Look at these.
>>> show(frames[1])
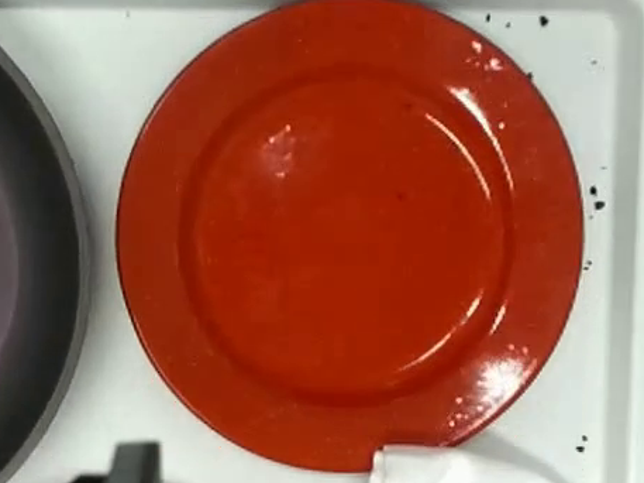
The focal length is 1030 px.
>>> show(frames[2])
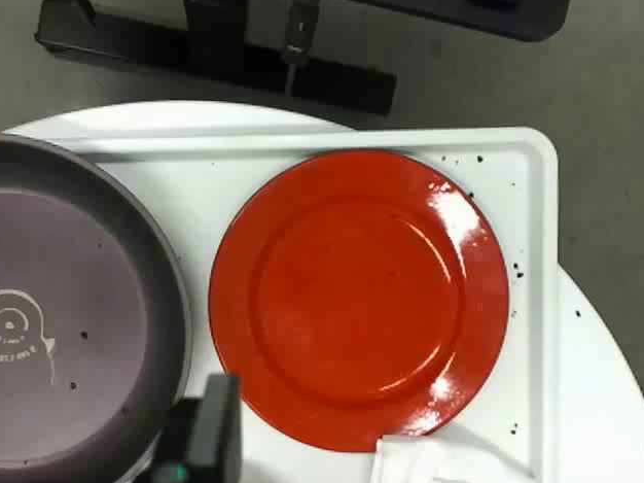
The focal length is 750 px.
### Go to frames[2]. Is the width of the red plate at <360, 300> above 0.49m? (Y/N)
N.

